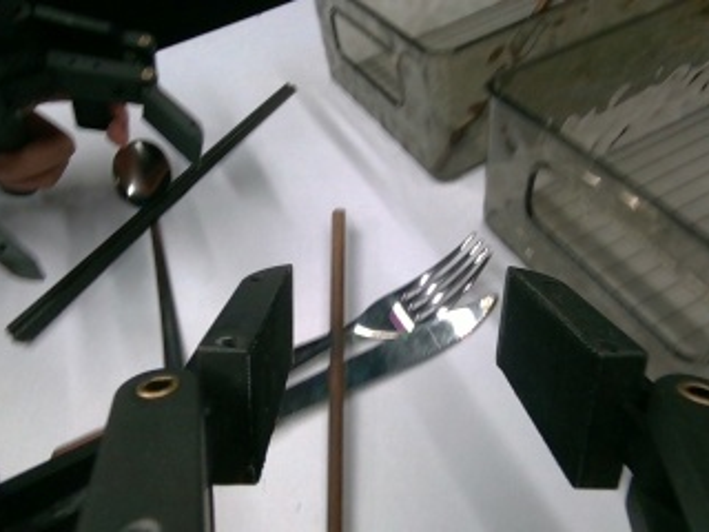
**Quick one: depth of the spot at (311, 462) in m?**
0.186 m

**As seen in the photo, which lies farther from the camera: the brown chopstick @ (337, 366) or the spot at (280, 333)?**
the brown chopstick @ (337, 366)

**the spot at (306, 384) vs the spot at (136, 247), which is further away**
the spot at (136, 247)

**Less than 0.14 m between the lens and the spot at (672, 80)? Write 1 for yes and 0 for no.**
0

**What is the Euclidean distance between the spot at (136, 247) and the brown chopstick @ (337, 366) in m?**
0.152 m

**Give an estimate of the distance between the spot at (80, 213) and the spot at (468, 295). Use m.**
0.247 m

**Range to the spot at (468, 295) in m?**
0.219 m

